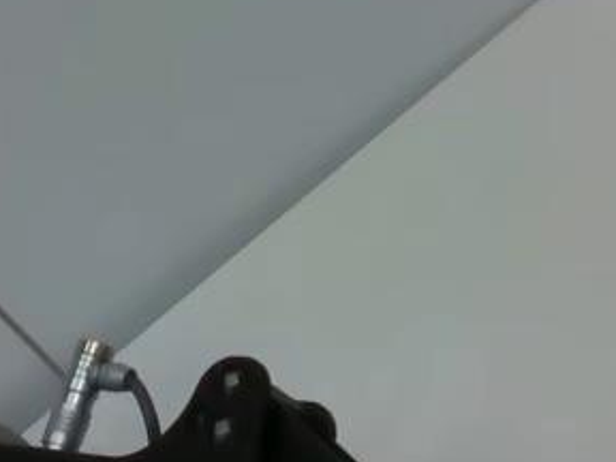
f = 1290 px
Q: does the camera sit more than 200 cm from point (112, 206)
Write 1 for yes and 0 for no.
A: 0
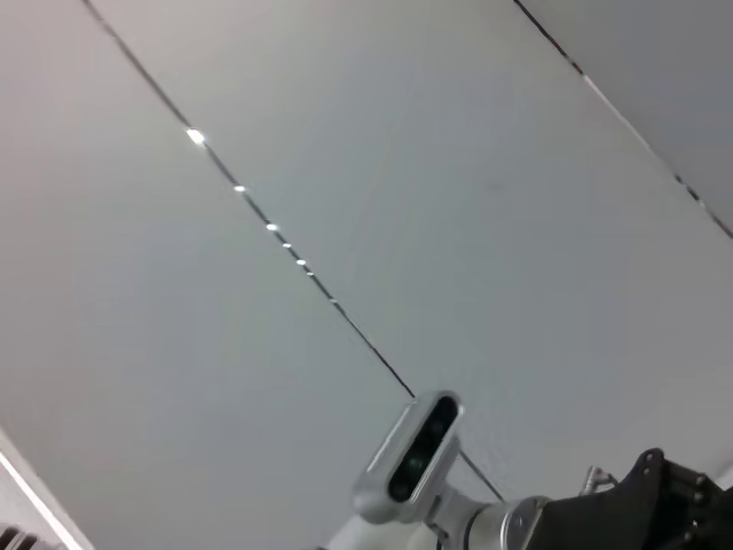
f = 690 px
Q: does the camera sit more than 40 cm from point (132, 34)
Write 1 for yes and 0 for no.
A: 1
